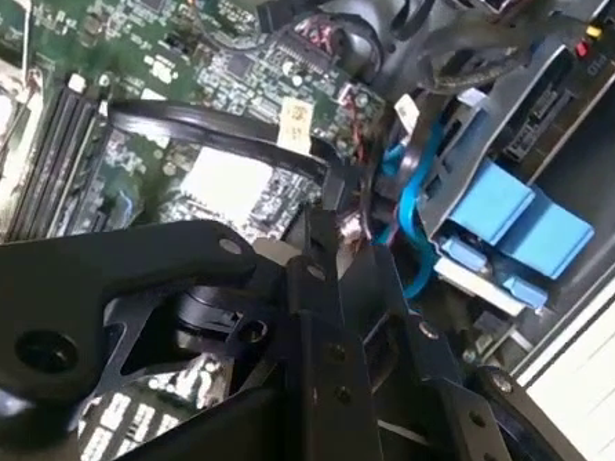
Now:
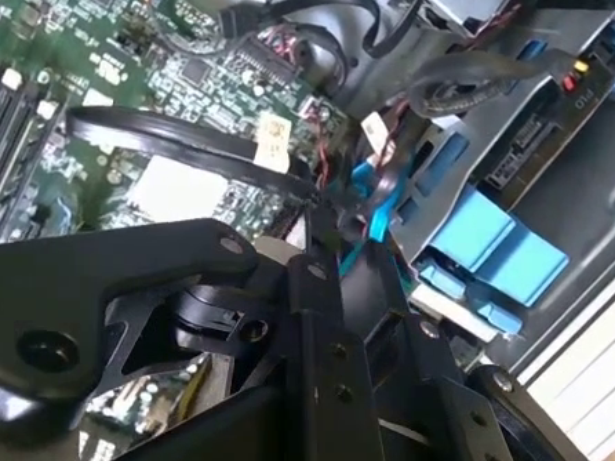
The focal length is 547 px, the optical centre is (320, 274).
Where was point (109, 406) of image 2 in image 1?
[173, 384]
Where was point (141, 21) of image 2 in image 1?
[188, 22]
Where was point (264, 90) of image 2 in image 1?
[302, 80]
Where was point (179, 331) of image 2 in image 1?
on the gripper
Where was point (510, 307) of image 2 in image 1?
[535, 280]
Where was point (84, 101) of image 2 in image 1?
[141, 100]
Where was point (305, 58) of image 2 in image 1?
[343, 47]
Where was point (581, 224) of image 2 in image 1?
out of view
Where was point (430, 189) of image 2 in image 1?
[455, 165]
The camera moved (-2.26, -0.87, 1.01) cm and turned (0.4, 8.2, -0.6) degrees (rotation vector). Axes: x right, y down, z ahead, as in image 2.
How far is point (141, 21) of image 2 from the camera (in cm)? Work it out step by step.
Match in image 1: (188, 22)
Lens distortion: small
Without the rotation = (188, 22) rotated by (-0.4, -8.2, 0.6) degrees = (105, 13)
Parallax in x = 105 - 141 = -36 px
Pixels from centre = 105 - 320 = -215 px
Depth = (focal length · move right - pixels from centre · move ahead) / parallax = (547 · (-2.26) - (-215) · 1.01) / (-36) = (-1236.22 - (-217.15)) / (-36) = -1019.07 / (-36) = 28.3 cm
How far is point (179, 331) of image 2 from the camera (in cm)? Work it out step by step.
Match in image 1: it moves with the camera, so can't triangulate
Depth by eye ≈ 10.1 cm
